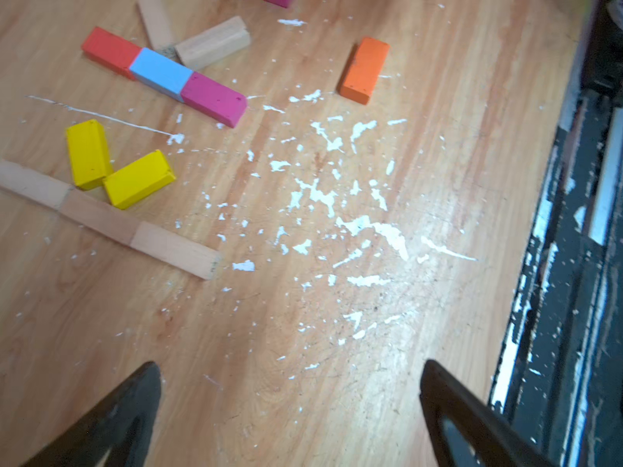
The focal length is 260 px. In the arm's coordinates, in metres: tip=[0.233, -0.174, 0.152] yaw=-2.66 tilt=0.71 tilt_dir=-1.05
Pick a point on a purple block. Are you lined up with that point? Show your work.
Purple block: at (206, 94)
Where the gripper would land, going straight down: (295, 327)
Error right in the image ≈ -0.086 m
Error up in the image ≈ 0.206 m
Image right, in the arm's axes = (cos(yaw), sin(yaw)) = (cos(-2.66), sin(-2.66)) = (-0.886, -0.463)
Image up, in the arm's axes = (-sin(yaw), cos(yaw)) = (0.463, -0.886)
Move = error right × image right + error up × image up = -0.086 × (-0.886, -0.463) + 0.206 × (0.463, -0.886) = (0.172, -0.143) m
New position = tip + move = (0.233, -0.174) + (0.172, -0.143) = (0.405, -0.317) m
Distance to move = √(0.172² + (-0.143)²) = 0.224 m
Lined up (within 0.02 m)? 0.224 ≥ 0.02, so no
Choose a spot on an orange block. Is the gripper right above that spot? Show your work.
Orange block: at (364, 67)
Where the gripper would land, going straight down: (295, 327)
Error right in the image ≈ 0.072 m
Error up in the image ≈ 0.233 m
Image right, in the arm's axes = (cos(yaw), sin(yaw)) = (cos(-2.66), sin(-2.66)) = (-0.886, -0.463)
Image up, in the arm's axes = (-sin(yaw), cos(yaw)) = (0.463, -0.886)
Move = error right × image right + error up × image up = 0.072 × (-0.886, -0.463) + 0.233 × (0.463, -0.886) = (0.044, -0.240) m
New position = tip + move = (0.233, -0.174) + (0.044, -0.240) = (0.277, -0.414) m
Distance to move = √(0.044² + (-0.240)²) = 0.244 m
Lined up (within 0.02 m)? 0.244 ≥ 0.02, so no
